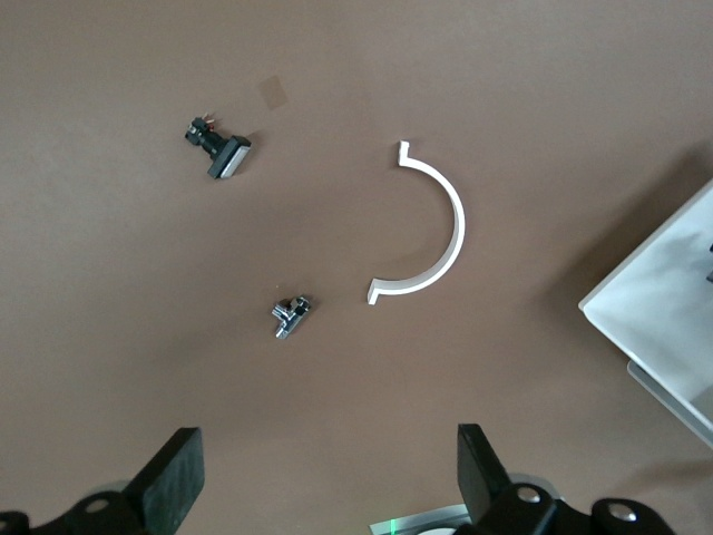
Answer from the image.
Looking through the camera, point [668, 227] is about 424 millimeters away.
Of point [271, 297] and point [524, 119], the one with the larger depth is point [271, 297].
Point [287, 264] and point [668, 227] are 409 millimeters apart.
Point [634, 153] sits 482 millimeters from the camera.
